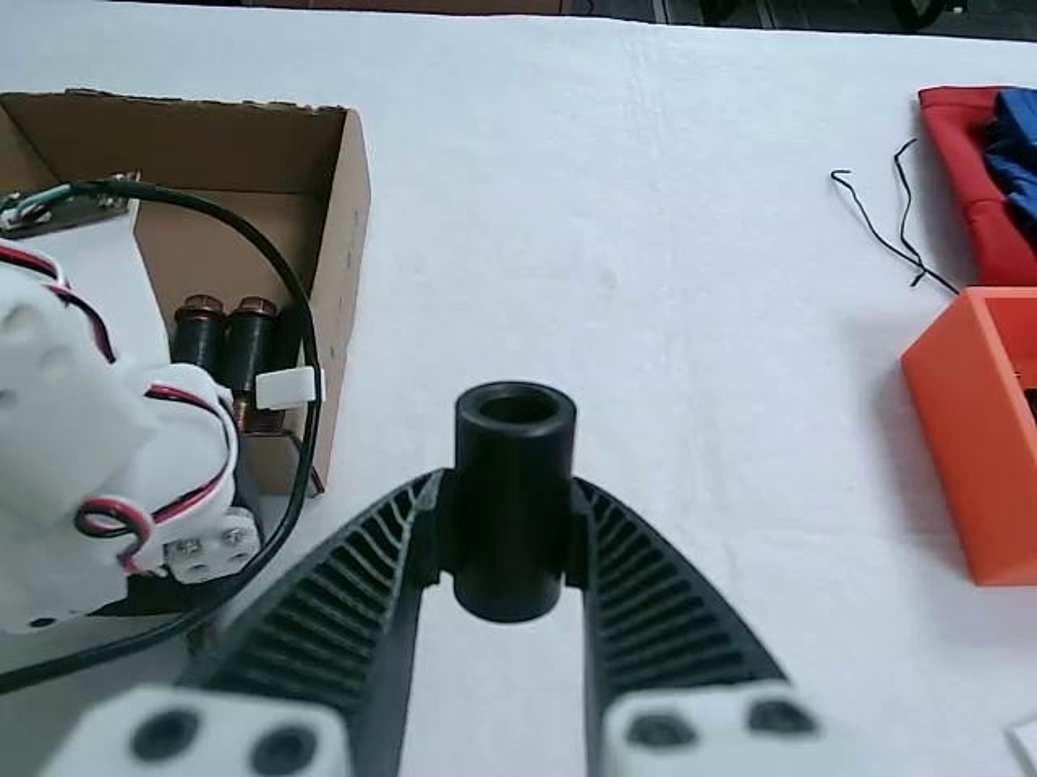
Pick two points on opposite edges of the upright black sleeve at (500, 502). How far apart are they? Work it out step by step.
True size: about 2.2 cm
Edges: (452, 500), (572, 505)
Size in the image = sqrt((572 - 452)^2 + (505 - 500)^2) = 120 px
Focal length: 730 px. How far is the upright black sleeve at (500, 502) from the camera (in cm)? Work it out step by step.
Distance from the camera = focal length * true size / size in the image = 730 * 2.2 / 120 = 13.4 cm
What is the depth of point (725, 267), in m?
0.353
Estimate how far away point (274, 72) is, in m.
0.416
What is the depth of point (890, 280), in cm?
35.5
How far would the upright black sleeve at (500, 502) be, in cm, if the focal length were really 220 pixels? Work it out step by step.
Distance from the camera = focal length * true size / size in the image = 220 * 2.2 / 120 = 4.0 cm
